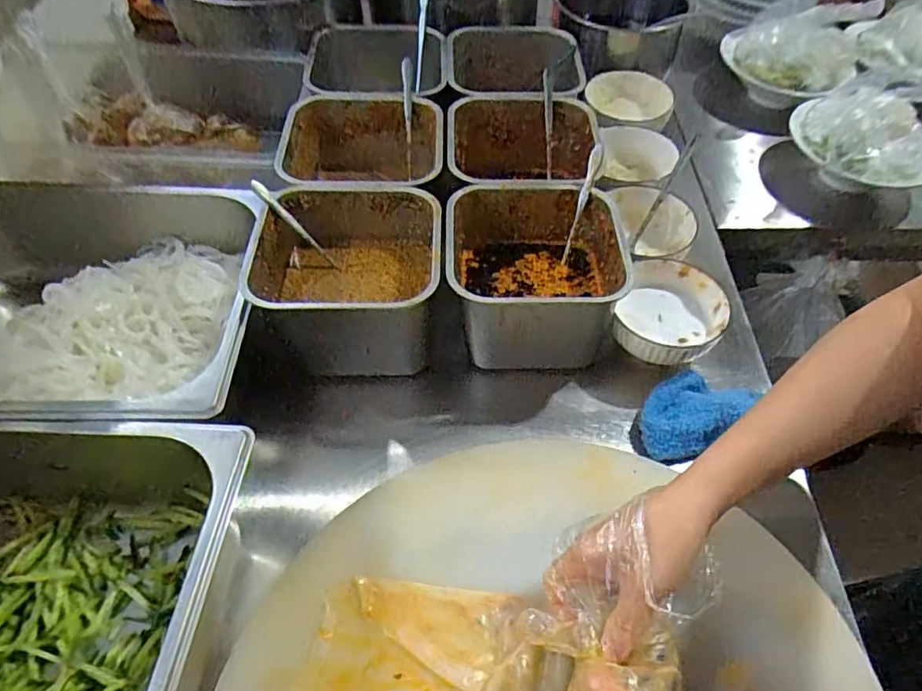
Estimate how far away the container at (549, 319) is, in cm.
54.4
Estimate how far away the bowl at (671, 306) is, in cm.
55.3
